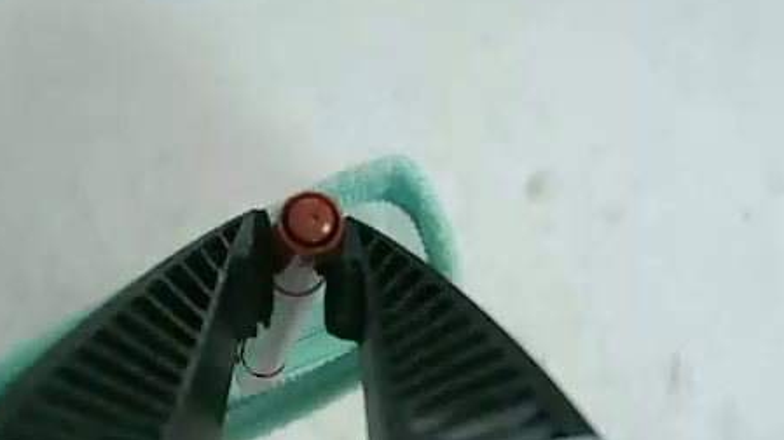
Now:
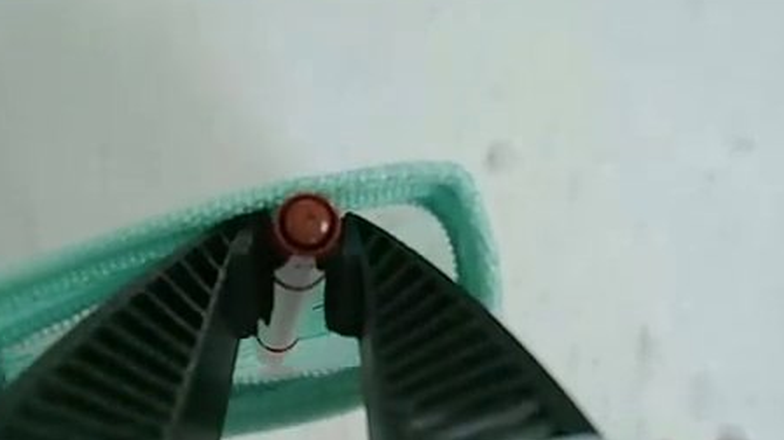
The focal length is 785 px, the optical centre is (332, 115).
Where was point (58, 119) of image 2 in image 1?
[119, 126]
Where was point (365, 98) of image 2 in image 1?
[412, 123]
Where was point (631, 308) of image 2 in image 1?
[662, 341]
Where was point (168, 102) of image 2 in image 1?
[224, 115]
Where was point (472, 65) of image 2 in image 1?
[515, 97]
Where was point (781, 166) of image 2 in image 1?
out of view
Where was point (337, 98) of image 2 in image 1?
[385, 121]
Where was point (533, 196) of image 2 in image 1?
[570, 226]
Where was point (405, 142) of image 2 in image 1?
[449, 167]
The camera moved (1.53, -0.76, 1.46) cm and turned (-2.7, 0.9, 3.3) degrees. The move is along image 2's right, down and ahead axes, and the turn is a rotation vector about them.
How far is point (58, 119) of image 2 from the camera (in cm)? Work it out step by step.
In image 1: (119, 126)
Lens distortion: small
With the camera's turn undone = (119, 126) rotated by (2.7, -0.9, -3.3) degrees = (106, 102)
Parallax in x = 106 − 58 = 48 px
Pixels from centre = 106 − 332 = -226 px
Depth = (focal length × move right − pixels from centre × move ahead) ÷ parallax = (785 × 1.53 − (-226) × 1.46) ÷ 48 = (1201.05 − (-329.96)) ÷ 48 = 1531.01 ÷ 48 = 31.9 cm
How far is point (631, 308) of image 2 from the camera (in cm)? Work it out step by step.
In image 1: (662, 341)
Lens distortion: small
With the camera's turn undone = (662, 341) rotated by (2.7, -0.9, -3.3) degrees = (655, 282)
Parallax in y = 282 − 308 = -26 px
Pixels from centre = 282 − 115 = 167 px
Depth = (focal length × move down − pixels from centre × move ahead) ÷ parallax = (785 × (-0.76) − 167 × 1.46) ÷ (-26) = (-596.6 − 243.82) ÷ (-26) = -840.42 ÷ (-26) = 32.3 cm
